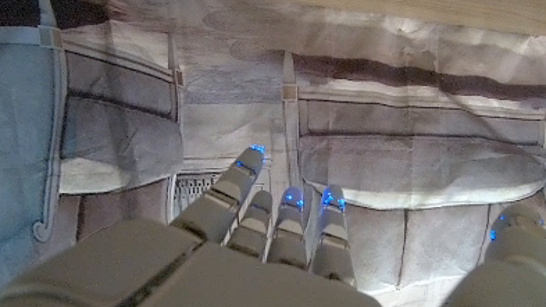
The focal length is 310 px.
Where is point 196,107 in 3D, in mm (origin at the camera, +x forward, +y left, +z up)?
(545, 120, 66)

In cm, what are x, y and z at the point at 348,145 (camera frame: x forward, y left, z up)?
(49.8, -12.6, 1.2)

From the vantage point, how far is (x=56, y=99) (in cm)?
53.7

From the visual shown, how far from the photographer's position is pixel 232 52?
536mm

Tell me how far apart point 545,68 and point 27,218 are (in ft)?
3.209

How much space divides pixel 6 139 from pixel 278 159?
1.254 ft

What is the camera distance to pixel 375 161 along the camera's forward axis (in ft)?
1.640

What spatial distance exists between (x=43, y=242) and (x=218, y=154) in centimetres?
29.3

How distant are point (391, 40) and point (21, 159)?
60.3cm

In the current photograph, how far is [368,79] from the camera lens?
20.39 inches

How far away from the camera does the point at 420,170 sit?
51.1 centimetres

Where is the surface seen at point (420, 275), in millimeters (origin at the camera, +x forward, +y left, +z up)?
(534, -282, -215)

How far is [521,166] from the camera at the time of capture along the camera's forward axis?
1.841ft

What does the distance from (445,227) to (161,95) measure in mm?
540

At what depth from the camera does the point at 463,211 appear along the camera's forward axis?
20.78 inches

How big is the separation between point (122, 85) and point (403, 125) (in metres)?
0.459

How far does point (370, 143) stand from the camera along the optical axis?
50.1 centimetres

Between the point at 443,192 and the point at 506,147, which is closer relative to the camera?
the point at 443,192

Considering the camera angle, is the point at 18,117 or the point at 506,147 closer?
the point at 18,117

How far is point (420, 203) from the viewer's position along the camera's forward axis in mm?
508
